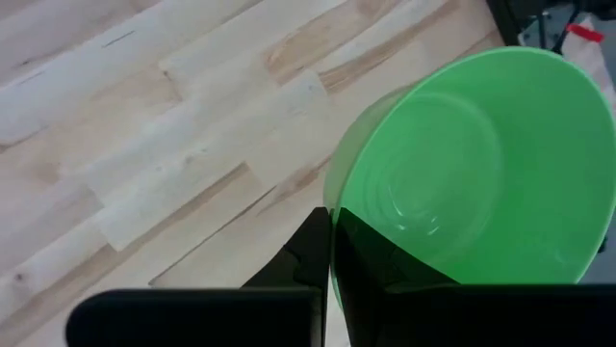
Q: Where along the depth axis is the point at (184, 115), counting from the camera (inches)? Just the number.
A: 12.8
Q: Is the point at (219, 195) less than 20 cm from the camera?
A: no
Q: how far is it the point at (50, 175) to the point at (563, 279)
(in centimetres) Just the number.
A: 39.0
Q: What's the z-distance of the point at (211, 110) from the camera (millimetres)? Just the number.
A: 334
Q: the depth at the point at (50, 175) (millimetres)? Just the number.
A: 294
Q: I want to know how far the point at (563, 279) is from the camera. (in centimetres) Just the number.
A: 13.5
